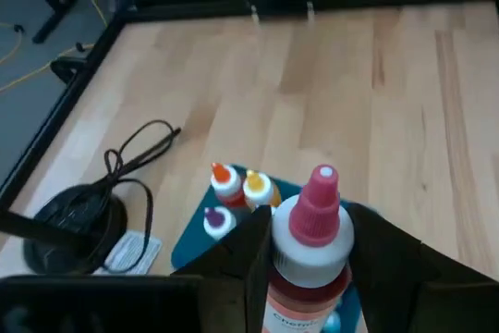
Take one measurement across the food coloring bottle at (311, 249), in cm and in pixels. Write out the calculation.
Real span ≈ 2.3 cm
Opposite edges: (273, 246), (348, 253)
Span in the image = √((348 - 273)² + (253 - 246)²) = 75 px
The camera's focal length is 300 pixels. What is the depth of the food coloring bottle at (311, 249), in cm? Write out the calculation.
Depth = focal length · real span / span in the image = 300 · 2.3 / 75 = 9.2 cm
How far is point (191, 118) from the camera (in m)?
0.483
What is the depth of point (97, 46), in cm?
61.0
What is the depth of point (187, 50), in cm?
57.8
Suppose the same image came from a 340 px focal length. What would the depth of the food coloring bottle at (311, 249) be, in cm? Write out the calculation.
Depth = focal length · real span / span in the image = 340 · 2.3 / 75 = 10.4 cm
